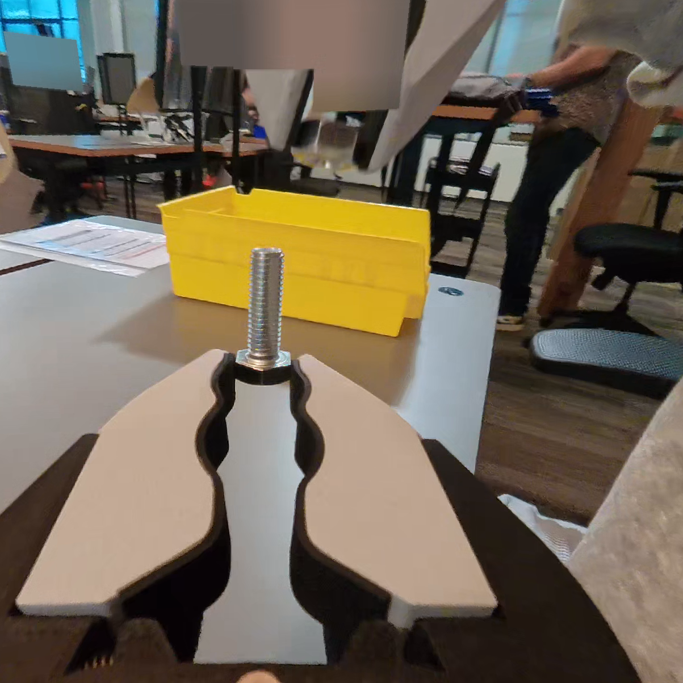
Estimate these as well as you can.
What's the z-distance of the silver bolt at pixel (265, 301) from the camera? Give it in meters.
0.127 meters or so.
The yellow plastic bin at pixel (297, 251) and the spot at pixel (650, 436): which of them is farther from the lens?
It would be the yellow plastic bin at pixel (297, 251).
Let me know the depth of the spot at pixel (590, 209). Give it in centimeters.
That's 266.3 centimeters.
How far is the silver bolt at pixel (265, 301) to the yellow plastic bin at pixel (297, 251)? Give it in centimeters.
My estimate is 35.8 centimeters.
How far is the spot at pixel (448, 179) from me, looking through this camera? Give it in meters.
Its depth is about 2.586 meters.
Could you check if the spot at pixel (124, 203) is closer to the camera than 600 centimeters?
yes
